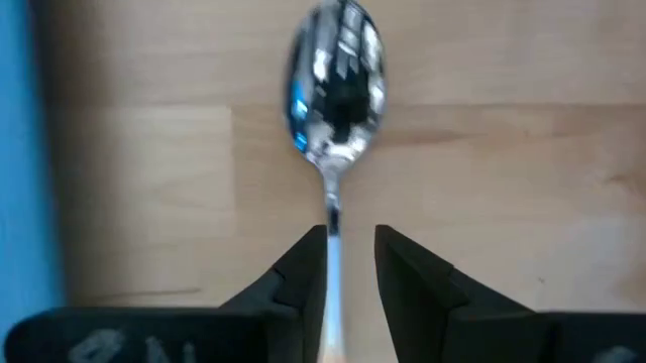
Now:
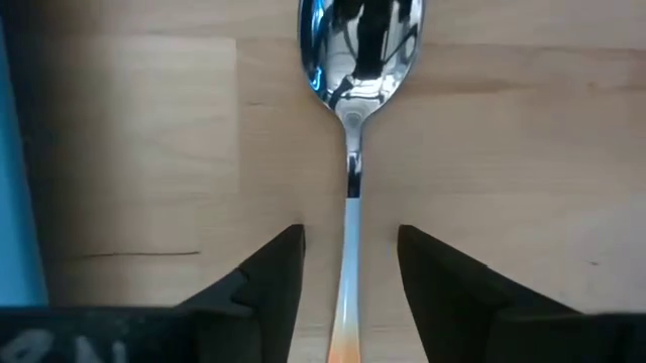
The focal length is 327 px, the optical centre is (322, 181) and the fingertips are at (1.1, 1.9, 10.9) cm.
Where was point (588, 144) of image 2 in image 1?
[529, 181]
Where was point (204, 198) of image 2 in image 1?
[205, 240]
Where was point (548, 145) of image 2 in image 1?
[495, 184]
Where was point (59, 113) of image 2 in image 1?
[77, 173]
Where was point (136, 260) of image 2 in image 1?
[144, 299]
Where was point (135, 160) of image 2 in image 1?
[143, 210]
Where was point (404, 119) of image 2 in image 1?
[374, 167]
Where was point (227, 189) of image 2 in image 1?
[225, 232]
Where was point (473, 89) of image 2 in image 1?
[431, 139]
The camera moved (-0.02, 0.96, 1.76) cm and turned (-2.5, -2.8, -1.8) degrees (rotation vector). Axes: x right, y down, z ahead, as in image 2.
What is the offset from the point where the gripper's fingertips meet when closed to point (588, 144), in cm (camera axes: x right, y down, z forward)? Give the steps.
Match in image 1: (529, 181)
Lens distortion: small
With the camera's turn undone = (529, 181) rotated by (2.5, 2.8, 1.8) degrees = (552, 173)
Disparity in x = 552 − 588 = -36 px
Pixels from centre = 552 − 322 = 230 px
Depth = (focal length × move right − pixels from centre × move ahead) ÷ disparity = (327 × (-0.02) − 230 × 1.76) ÷ (-36) = (-6.54 − 404.8) ÷ (-36) = -411.34 ÷ (-36) = 11.4 cm
Right of the camera = (x − centre x) × depth ÷ focal length = (588 − 322) × 11.4 ÷ 327 = 9.3 cm
Down from the camera = (y − centre y) × depth ÷ focal length = (144 − 181) × 11.4 ÷ 327 = -1.3 cm
From the fingertips = (right, down, depth) − fingertips = (9.3, -1.3, 11.4) − (1.1, 1.9, 10.9) = (8.2, -3.2, 0.5) cm
Between the fingers? no
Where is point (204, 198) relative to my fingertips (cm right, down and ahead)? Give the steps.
Match in image 1: (205, 240)
Lens distortion: small
With the camera's turn undone = (205, 240) rotated by (2.5, 2.8, 1.8) degrees = (222, 221)
Disparity in y = 221 − 198 = 23 px
Pixels from centre = 221 − 181 = 40 px
Depth = (focal length × move down − pixels from centre × move ahead) ÷ disparity = (327 × 0.96 − 40 × 1.76) ÷ 23 = (313.92 − 70.4) ÷ 23 = 243.52 ÷ 23 = 10.6 cm
Right of the camera = (x − centre x) × depth ÷ focal length = (204 − 322) × 10.6 ÷ 327 = -3.8 cm
Down from the camera = (y − centre y) × depth ÷ focal length = (198 − 181) × 10.6 ÷ 327 = 0.6 cm
From the fingertips = (right, down, depth) − fingertips = (-3.8, 0.6, 10.6) − (1.1, 1.9, 10.9) = (-4.9, -1.3, -0.3) cm
Between the fingers? maybe
